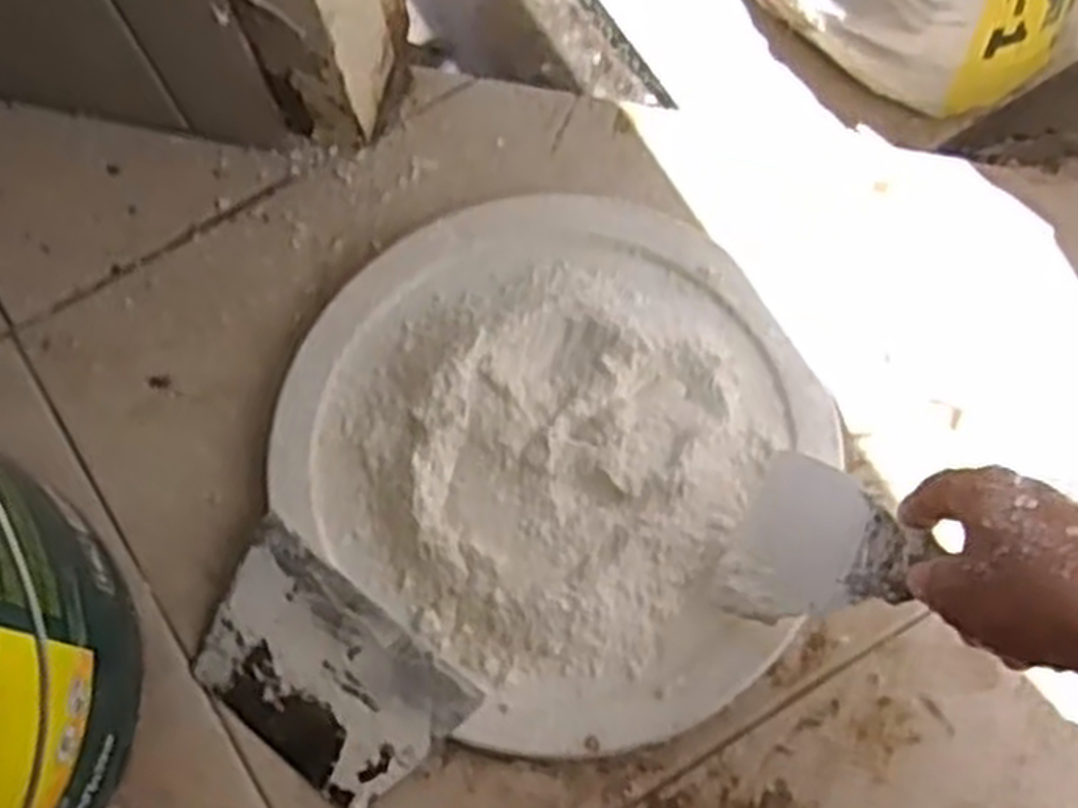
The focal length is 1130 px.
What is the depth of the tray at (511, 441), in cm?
59.7
